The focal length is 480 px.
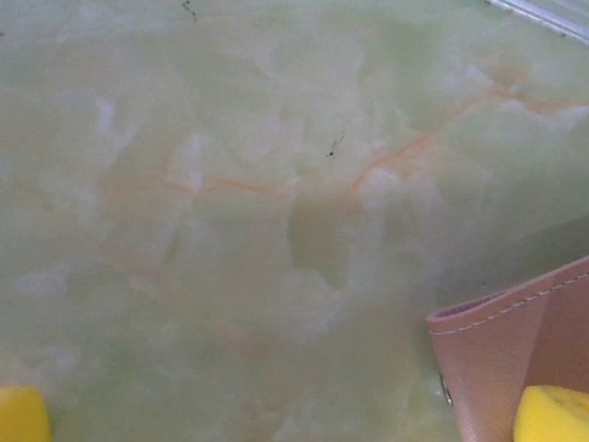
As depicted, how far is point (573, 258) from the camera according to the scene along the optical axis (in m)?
0.11

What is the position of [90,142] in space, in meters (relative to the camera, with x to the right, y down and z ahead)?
(-0.042, -0.016, 0.096)

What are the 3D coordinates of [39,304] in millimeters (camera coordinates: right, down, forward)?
(-51, 17, 92)

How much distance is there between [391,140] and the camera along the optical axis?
0.346 feet

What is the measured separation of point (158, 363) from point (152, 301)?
0.041 feet

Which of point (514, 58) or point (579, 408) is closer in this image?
point (579, 408)

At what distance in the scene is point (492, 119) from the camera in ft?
0.36

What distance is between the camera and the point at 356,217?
4.06 inches

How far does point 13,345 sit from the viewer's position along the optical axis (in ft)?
0.30

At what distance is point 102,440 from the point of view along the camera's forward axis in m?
0.09

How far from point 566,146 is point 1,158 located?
122mm

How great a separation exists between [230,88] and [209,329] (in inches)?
2.00

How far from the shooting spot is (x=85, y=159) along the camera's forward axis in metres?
0.10

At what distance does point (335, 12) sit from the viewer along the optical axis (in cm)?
10.5

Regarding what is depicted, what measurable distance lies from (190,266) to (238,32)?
51mm

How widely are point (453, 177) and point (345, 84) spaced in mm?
31

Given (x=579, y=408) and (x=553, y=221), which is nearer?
(x=579, y=408)

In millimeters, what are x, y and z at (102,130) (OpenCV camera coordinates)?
(-39, -19, 96)

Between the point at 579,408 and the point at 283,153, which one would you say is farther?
the point at 283,153

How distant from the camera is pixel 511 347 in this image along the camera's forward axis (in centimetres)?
9.5

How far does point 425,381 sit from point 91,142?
3.40 inches
